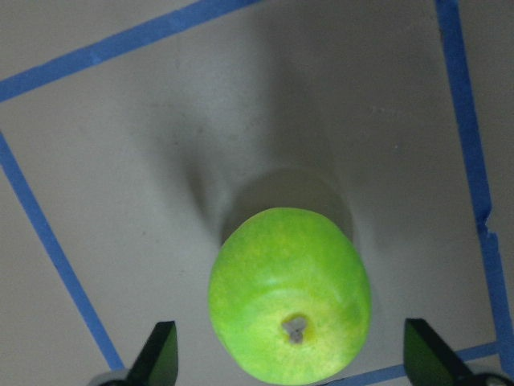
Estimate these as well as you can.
- Aim at the green apple image vertical direction: Up
- the green apple camera distance: 0.148 m
